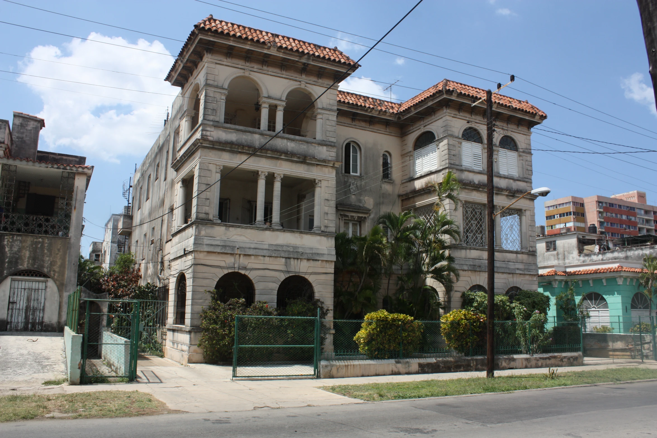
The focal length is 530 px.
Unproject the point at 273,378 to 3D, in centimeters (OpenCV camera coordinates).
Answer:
(-160, 465, 1532)

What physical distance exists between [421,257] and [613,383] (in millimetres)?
9470

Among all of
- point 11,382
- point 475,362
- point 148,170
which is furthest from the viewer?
point 148,170

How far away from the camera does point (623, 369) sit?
19.9 metres

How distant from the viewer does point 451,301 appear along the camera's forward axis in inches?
935

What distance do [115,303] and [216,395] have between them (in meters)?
13.0

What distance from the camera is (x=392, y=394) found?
501 inches

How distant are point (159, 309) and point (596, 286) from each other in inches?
921

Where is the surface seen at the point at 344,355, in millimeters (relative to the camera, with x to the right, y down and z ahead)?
(520, 4591, 17641)

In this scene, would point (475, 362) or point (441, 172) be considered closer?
point (475, 362)

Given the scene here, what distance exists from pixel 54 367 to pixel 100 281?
41.9 ft

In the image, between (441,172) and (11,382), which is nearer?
(11,382)

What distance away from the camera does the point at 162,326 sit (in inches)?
936

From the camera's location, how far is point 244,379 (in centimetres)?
1515

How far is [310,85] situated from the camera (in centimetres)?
2294

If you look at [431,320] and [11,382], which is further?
[431,320]

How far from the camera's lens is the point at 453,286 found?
2359 centimetres

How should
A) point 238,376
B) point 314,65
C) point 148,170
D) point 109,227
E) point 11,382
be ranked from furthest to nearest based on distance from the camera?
point 109,227 → point 148,170 → point 314,65 → point 238,376 → point 11,382

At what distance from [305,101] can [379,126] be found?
16.5 feet

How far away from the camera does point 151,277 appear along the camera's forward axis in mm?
28188

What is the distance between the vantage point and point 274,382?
1475 centimetres

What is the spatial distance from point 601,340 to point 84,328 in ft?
75.9

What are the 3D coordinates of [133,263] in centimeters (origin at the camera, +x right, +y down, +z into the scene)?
(-1183, 271, 3188)
